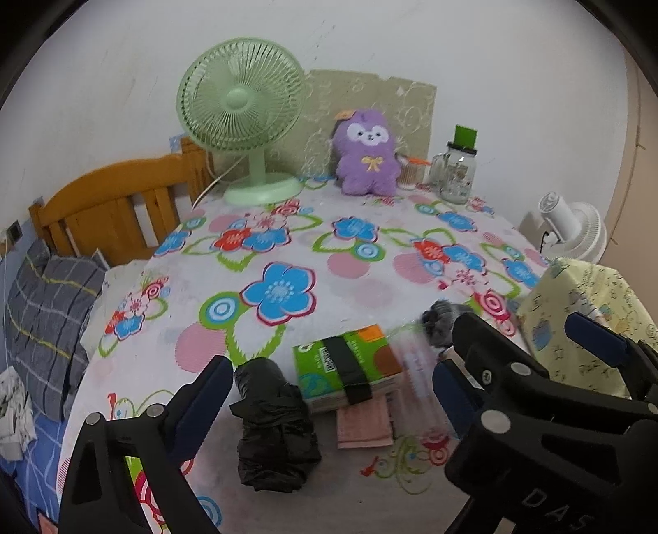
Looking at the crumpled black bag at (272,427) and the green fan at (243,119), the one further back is the green fan.
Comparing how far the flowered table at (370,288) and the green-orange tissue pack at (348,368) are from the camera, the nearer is the green-orange tissue pack.
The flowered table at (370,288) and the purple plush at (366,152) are 0.327 m apart.
